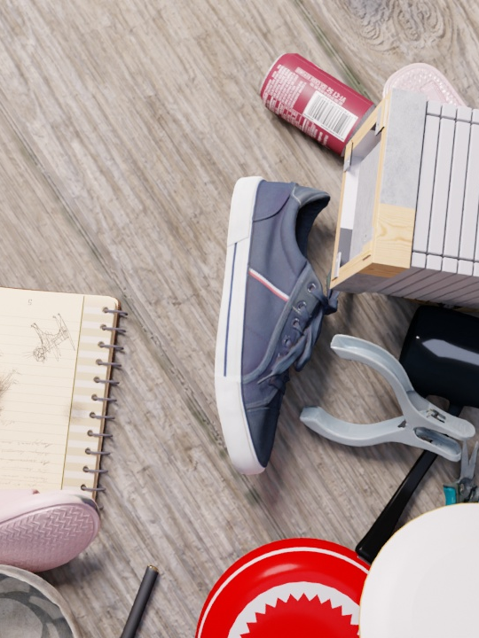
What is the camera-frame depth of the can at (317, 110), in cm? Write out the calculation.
Opposite edges: (267, 72), (356, 129)
True size across the line of sight: about 10.9 cm
Size in pixels = sqrt((356 - 267)^2 + (129 - 72)^2) = 106 px
Focal length: about 810 px
Depth = focal length * true size / size in pixels = 810 * 10.9 / 106 = 83.3 cm
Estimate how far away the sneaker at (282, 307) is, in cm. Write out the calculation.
Opposite edges: (291, 183), (259, 473)
True size across the line of sight: about 28.4 cm
Size in pixels = sqrt((291 - 259)^2 + (473 - 183)^2) = 292 px
Depth = focal length * true size / size in pixels = 810 * 28.4 / 292 = 78.8 cm
